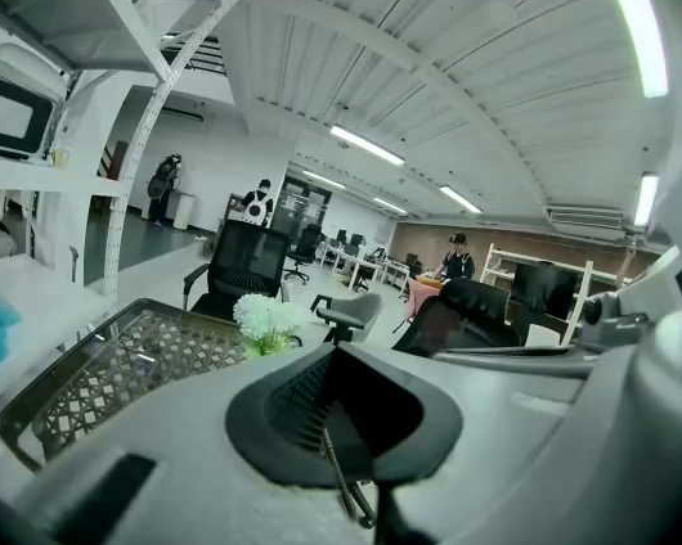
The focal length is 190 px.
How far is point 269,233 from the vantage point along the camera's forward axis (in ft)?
4.307

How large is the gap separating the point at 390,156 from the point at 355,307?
232.9 centimetres

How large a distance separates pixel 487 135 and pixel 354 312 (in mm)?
2346

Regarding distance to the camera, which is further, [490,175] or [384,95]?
[490,175]

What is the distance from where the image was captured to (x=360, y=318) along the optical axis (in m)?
1.255

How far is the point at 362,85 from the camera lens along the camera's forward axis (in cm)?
170.5

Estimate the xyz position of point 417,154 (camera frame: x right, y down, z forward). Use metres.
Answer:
(1.362, -2.016, 2.907)

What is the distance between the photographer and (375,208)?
4.793m

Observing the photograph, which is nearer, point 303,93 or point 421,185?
point 303,93

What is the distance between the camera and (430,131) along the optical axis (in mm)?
2179

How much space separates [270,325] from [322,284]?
364.8 cm

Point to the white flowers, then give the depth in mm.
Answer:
(264, 316), 281 mm

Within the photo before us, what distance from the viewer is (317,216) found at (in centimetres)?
474.9

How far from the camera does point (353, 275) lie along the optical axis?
13.080ft

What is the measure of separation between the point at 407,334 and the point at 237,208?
13.351 feet

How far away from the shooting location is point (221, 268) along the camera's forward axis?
115.7 cm

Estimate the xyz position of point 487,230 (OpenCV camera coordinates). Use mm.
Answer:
(3684, -966, 4206)

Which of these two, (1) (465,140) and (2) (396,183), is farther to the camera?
(2) (396,183)
